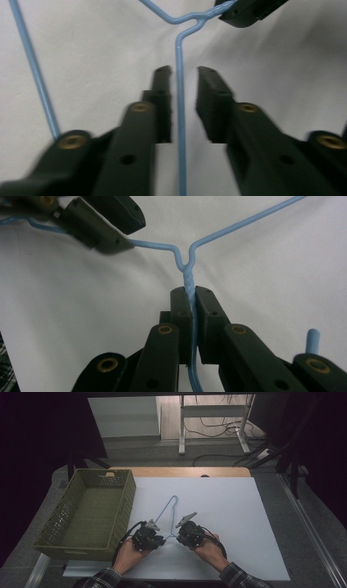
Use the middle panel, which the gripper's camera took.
farther from camera: the spot at (206, 292) or the spot at (42, 326)? Reply in plain English.
Farther: the spot at (42, 326)
farther from camera: the spot at (210, 347) or the spot at (175, 274)? Reply in plain English.
Farther: the spot at (175, 274)
Let me know the depth of the spot at (310, 248). Use millimetres. Reply in plain English.
Maybe 144 mm.
